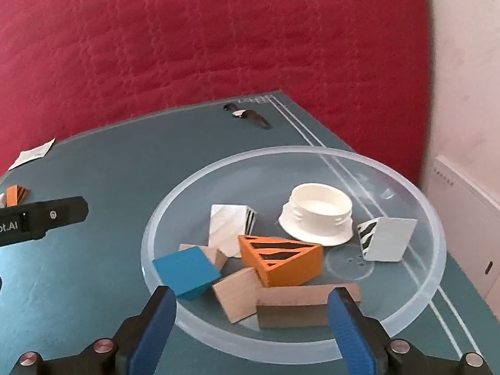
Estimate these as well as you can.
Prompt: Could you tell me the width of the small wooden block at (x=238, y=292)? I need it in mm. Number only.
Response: 30

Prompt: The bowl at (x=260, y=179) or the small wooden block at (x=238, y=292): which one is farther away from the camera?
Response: bowl

